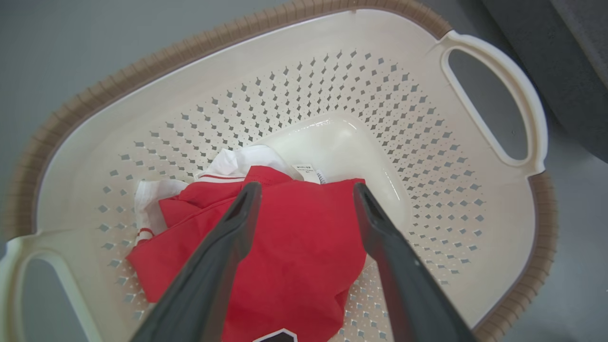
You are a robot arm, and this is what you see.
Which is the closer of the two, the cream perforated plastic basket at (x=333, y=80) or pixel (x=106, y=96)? pixel (x=106, y=96)
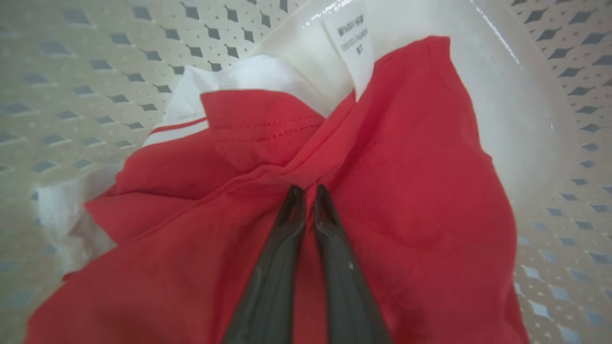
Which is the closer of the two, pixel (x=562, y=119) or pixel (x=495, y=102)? pixel (x=562, y=119)
